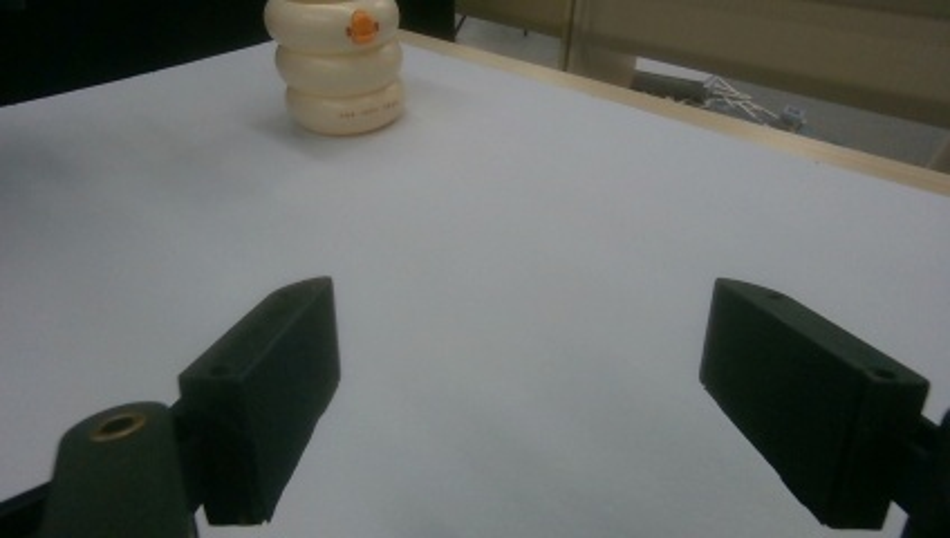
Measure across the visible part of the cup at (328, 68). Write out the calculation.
Physical span ≈ 9.7 cm
Endpoints: (276, 68), (399, 68)
Span in the image = 399 - 276 = 123 px
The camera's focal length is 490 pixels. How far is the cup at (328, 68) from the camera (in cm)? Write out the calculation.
Distance = focal length * physical span / span in the image = 490 * 9.7 / 123 = 38.6 cm
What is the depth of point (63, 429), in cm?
20.2
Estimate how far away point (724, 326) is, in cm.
9.4
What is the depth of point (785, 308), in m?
0.085
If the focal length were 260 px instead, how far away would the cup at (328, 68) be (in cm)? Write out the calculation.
Distance = focal length * physical span / span in the image = 260 * 9.7 / 123 = 20.5 cm
